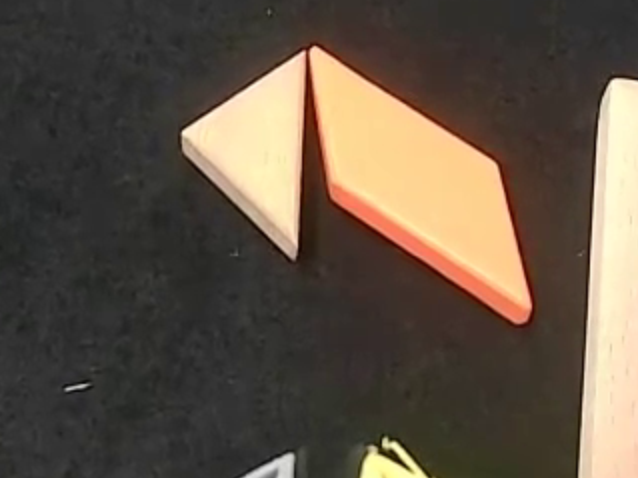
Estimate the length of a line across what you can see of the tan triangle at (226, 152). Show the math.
Real size ≈ 2.5 cm
Opposite edges: (182, 150), (300, 156)
Size in pixels = √((300 - 182)² + (156 - 150)²) = 118 px
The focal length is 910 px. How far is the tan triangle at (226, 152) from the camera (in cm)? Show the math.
Distance from the camera = focal length · real size / size in pixels = 910 · 2.5 / 118 = 19.3 cm
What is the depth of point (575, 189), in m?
0.196
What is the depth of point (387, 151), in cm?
18.7
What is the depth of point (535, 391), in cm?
17.8
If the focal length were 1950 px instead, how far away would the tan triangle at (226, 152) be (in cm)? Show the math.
Distance from the camera = focal length · real size / size in pixels = 1950 · 2.5 / 118 = 41.3 cm
